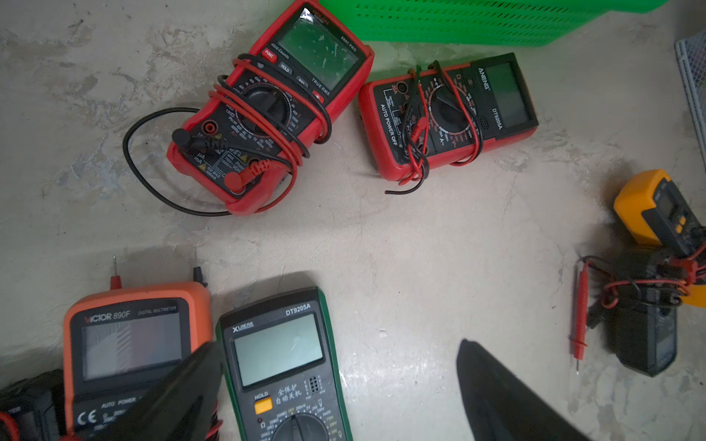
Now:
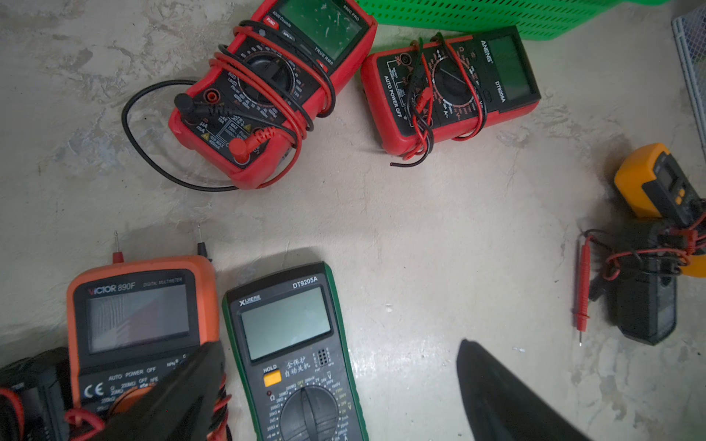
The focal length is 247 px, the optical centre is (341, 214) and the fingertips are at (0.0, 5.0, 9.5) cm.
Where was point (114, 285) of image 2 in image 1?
[109, 313]
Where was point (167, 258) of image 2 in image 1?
[163, 286]
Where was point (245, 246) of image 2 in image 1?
[241, 269]
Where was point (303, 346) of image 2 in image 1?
[294, 373]
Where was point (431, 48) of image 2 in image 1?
[428, 76]
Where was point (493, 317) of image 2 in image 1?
[488, 343]
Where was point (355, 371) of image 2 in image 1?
[347, 397]
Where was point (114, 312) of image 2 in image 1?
[109, 340]
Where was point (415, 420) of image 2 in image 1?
out of view
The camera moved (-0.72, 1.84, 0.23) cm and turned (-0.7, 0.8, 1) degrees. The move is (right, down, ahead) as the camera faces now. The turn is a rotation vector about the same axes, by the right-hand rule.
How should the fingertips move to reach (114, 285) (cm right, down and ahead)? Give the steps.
Same point in image 1: (109, 313)
Lens distortion: small
Corrected for the turn = (109, 313) rotated by (0.7, -0.8, -1) degrees = (105, 315)
Shift in y = 315 - 285 = 30 px
Pixels from centre = 315 - 214 = 101 px
Depth = (focal length * move down - pixels from centre * move ahead) / shift = (247 * 1.84 - 101 * 0.23) / 30 = (454.48 - 23.23) / 30 = 431.25 / 30 = 14.4 cm
Right of the camera: about -13.3 cm
Down from the camera: about 3.9 cm
Offset = (right, down, depth) - fingertips = (-13.3, 3.9, 14.4) - (0.0, 5.0, 9.5) = (-13.3, -1.1, 4.9) cm
Between the fingers? no
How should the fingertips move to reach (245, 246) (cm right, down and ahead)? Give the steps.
Same point in image 1: (241, 269)
Lens distortion: small, but non-square pixels can throw off triangulation
Estimated depth: about 21.1 cm
Right of the camera = (x - centre x) * depth / focal length = (245 - 341) * 21.1 / 247 = -8.2 cm
Down from the camera = (y - centre y) * depth / focal length = (246 - 214) * 21.1 / 247 = 2.7 cm
Offset = (right, down, depth) - fingertips = (-8.2, 2.7, 21.1) - (0.0, 5.0, 9.5) = (-8.2, -2.3, 11.6) cm
Between the fingers? no
